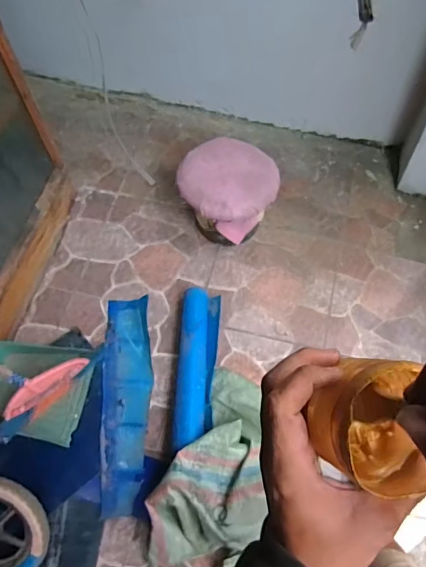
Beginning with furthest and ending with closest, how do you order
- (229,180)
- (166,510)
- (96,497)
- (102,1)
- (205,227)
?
(102,1) → (205,227) → (229,180) → (96,497) → (166,510)

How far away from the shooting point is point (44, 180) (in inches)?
57.77

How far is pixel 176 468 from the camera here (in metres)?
1.100

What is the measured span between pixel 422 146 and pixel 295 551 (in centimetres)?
164.7

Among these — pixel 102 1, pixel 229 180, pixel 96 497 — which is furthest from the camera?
pixel 102 1

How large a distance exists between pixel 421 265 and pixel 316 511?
60.68 inches

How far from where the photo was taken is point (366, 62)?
1568 millimetres

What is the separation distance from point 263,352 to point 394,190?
876 mm

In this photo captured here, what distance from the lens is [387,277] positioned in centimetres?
151.4

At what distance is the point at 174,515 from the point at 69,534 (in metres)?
0.308

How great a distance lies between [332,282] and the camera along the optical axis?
1514 millimetres

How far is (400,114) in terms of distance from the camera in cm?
164.8

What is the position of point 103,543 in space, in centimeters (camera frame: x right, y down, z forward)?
(-28.3, 67.9, 116.6)

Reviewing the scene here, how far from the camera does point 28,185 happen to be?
140.0cm

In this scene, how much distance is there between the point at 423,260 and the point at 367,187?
36.3 centimetres

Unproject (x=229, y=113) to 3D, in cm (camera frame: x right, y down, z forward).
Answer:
(7.8, -72.5, 193.6)

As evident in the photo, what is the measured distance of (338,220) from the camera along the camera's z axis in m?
1.636

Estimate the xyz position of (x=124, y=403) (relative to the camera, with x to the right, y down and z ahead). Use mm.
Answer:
(-255, 354, 1320)

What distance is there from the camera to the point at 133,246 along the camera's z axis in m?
1.599

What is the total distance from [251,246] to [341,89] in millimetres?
709

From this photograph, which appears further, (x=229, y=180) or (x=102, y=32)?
(x=102, y=32)

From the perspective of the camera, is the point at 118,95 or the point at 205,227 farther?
the point at 118,95

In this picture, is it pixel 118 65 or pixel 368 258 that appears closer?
pixel 368 258
